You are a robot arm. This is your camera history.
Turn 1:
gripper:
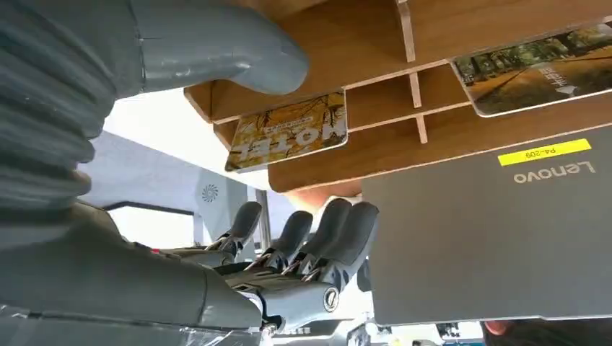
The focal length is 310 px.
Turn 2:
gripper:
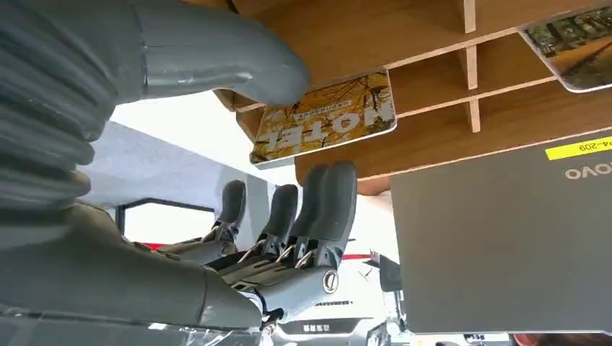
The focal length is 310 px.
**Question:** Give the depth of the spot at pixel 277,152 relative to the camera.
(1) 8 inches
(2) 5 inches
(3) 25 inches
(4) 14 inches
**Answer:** (2) 5 inches

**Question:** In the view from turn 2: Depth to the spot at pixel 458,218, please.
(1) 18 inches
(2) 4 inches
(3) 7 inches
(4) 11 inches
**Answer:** (4) 11 inches

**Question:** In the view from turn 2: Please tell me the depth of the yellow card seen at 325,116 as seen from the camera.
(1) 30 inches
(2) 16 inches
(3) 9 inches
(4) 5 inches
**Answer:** (4) 5 inches

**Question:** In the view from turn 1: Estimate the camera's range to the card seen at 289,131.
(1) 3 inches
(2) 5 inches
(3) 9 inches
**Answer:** (2) 5 inches

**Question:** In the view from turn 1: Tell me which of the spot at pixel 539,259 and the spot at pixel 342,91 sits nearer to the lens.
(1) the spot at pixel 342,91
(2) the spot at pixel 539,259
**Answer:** (1) the spot at pixel 342,91

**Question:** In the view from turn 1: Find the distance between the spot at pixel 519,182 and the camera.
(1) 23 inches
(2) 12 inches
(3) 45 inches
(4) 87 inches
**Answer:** (2) 12 inches

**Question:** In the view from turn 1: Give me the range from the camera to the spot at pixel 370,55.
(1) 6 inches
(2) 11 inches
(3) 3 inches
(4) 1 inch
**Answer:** (1) 6 inches

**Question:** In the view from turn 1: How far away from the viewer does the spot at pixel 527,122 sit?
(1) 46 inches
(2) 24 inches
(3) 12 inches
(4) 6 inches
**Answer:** (4) 6 inches

